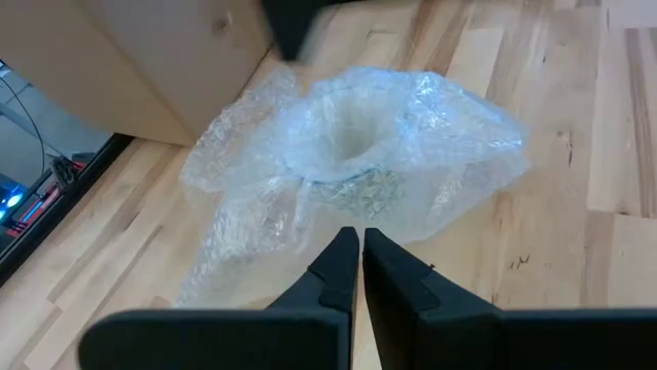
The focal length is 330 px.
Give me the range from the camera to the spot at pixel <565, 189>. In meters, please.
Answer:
0.248 meters.
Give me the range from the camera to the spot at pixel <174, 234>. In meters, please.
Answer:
0.368 meters.
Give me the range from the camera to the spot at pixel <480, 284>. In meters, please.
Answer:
0.230 meters.
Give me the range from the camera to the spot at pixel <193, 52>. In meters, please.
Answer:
0.397 meters.
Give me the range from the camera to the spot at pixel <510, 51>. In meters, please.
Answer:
0.356 meters.
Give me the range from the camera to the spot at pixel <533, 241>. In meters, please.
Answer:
0.235 meters.
